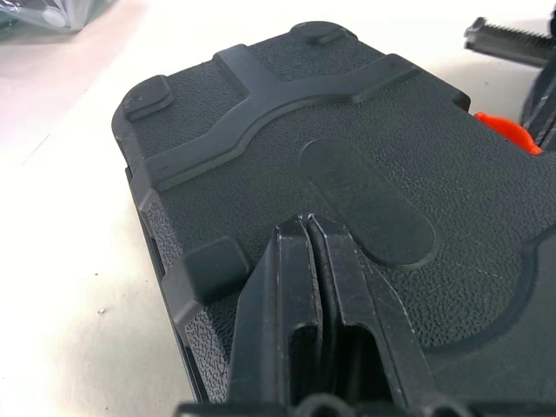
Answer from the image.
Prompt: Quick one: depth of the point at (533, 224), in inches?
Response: approx. 4.1 in

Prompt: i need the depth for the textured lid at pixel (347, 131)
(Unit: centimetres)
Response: approx. 13.4 cm

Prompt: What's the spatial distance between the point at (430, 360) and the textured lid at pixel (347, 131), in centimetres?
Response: approx. 8.5 cm

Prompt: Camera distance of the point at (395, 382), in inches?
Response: approx. 2.0 in

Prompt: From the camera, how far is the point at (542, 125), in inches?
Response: approx. 6.3 in

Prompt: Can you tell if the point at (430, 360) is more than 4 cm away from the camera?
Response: yes

